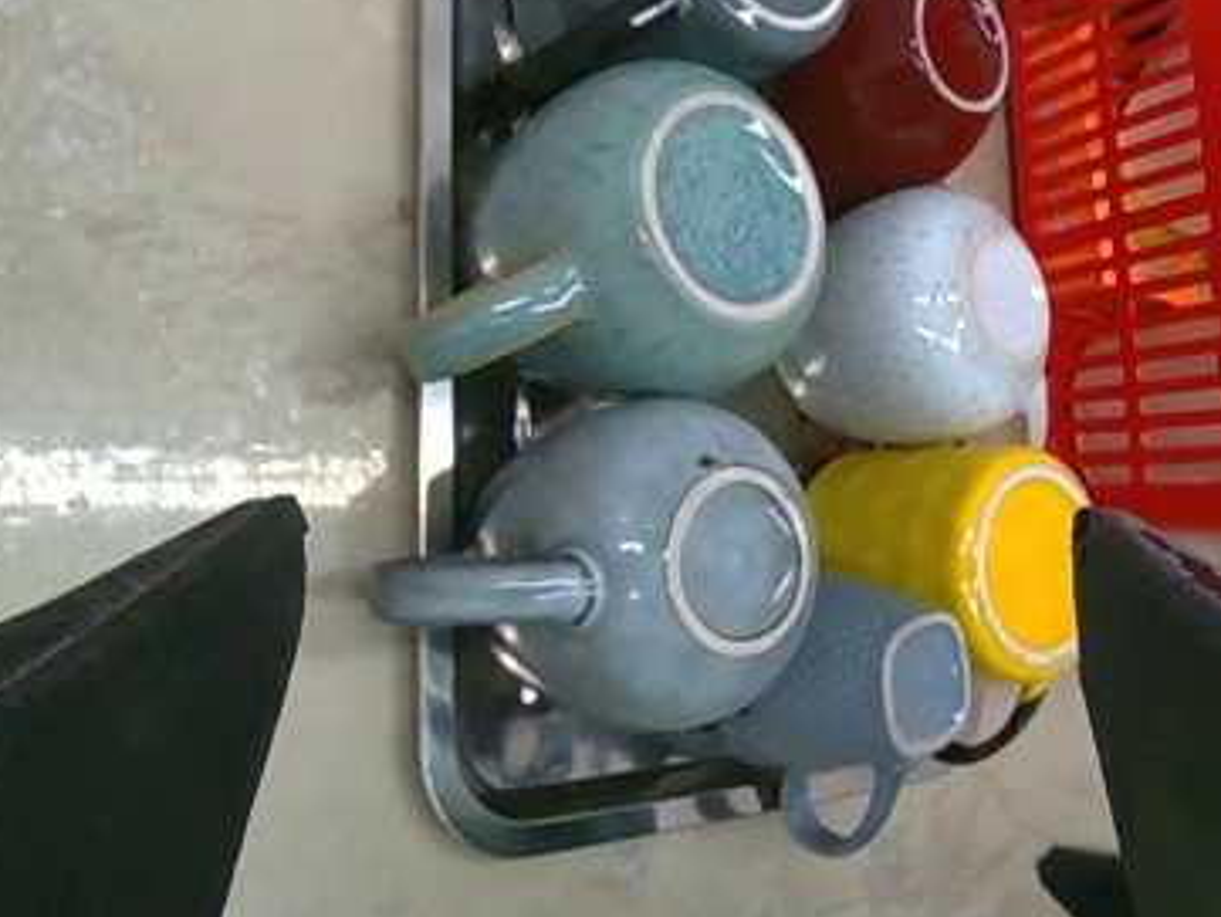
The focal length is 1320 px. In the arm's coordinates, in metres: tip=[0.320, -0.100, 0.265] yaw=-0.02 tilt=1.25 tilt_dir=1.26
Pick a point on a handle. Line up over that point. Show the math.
Handle: at (481, 326)
Spot straight below the gripper: (57, 634)
Error right in the image ~ 0.081 m
Error up in the image ~ 0.084 m
Image right, in the arm's axes = (cos(yaw), sin(yaw)) = (cos(-0.02), sin(-0.02)) = (1.000, -0.020)
Image up, in the arm's axes = (-sin(yaw), cos(yaw)) = (0.020, 1.000)
Move = error right * image right + error up * image up = 0.081 * (1.000, -0.020) + 0.084 * (0.020, 1.000) = (0.083, 0.082) m
Target = tip + move = (0.320, -0.100) + (0.083, 0.082) = (0.403, -0.018) m
Length of the move = sqrt(0.083**2 + 0.082**2) = 0.117 m
Lined up to begin with (within 0.02 m)? 0.117 >= 0.02, so no
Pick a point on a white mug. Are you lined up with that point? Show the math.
White mug: at (925, 336)
Spot straight below the gripper: (57, 634)
Error right in the image ~ 0.244 m
Error up in the image ~ 0.107 m
Image right, in the arm's axes = (cos(yaw), sin(yaw)) = (cos(-0.02), sin(-0.02)) = (1.000, -0.020)
Image up, in the arm's axes = (-sin(yaw), cos(yaw)) = (0.020, 1.000)
Move = error right * image right + error up * image up = 0.244 * (1.000, -0.020) + 0.107 * (0.020, 1.000) = (0.246, 0.102) m
Target = tip + move = (0.320, -0.100) + (0.246, 0.102) = (0.566, 0.002) m
Length of the move = sqrt(0.246**2 + 0.102**2) = 0.266 m
Lined up (within 0.02 m)? 0.266 >= 0.02, so no
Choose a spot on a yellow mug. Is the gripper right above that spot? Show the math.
Yellow mug: at (962, 529)
Spot straight below the gripper: (57, 634)
Error right in the image ~ 0.253 m
Error up in the image ~ 0.040 m
Image right, in the arm's axes = (cos(yaw), sin(yaw)) = (cos(-0.02), sin(-0.02)) = (1.000, -0.020)
Image up, in the arm's axes = (-sin(yaw), cos(yaw)) = (0.020, 1.000)
Move = error right * image right + error up * image up = 0.253 * (1.000, -0.020) + 0.040 * (0.020, 1.000) = (0.254, 0.035) m
Target = tip + move = (0.320, -0.100) + (0.254, 0.035) = (0.574, -0.065) m
Length of the move = sqrt(0.254**2 + 0.035**2) = 0.256 m
Lined up (within 0.02 m)? 0.256 >= 0.02, so no
